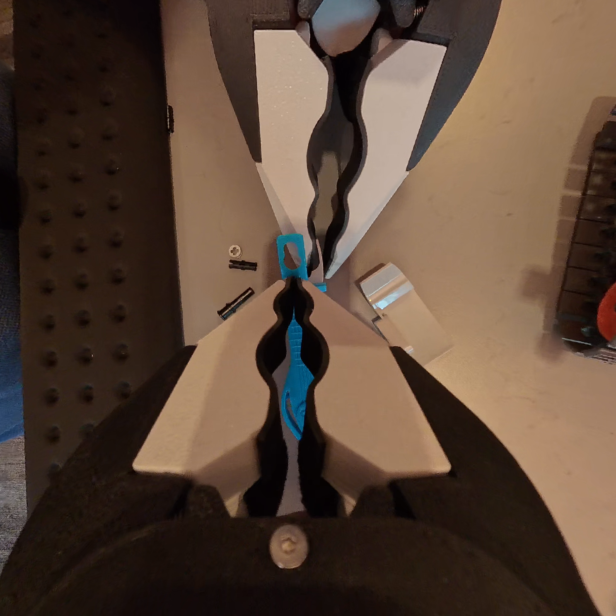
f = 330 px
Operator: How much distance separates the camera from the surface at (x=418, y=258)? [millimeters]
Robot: Somewhere near 184 millimetres.
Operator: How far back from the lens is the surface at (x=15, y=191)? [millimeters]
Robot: Looks like 198 millimetres.
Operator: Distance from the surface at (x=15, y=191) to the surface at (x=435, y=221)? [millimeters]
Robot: My estimate is 249 millimetres.
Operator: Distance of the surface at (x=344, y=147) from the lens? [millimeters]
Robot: It's 196 millimetres away.
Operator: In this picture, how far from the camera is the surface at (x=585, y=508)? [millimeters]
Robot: Close to 162 millimetres.
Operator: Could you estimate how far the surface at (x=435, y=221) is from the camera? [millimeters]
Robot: I'd estimate 185 millimetres.
